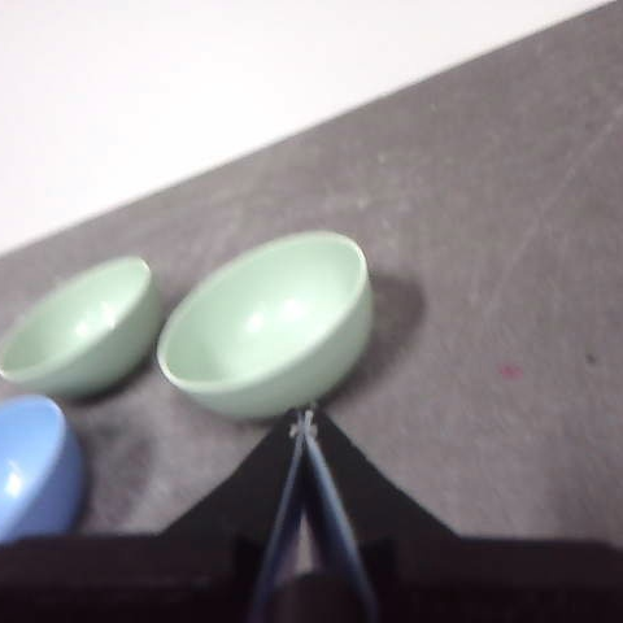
From the hand camera's perspective, the blue bowl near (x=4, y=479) is offset from the gripper centerline by 178 millimetres down.
Aligning the TCP with the blue bowl requires a shift to the left.
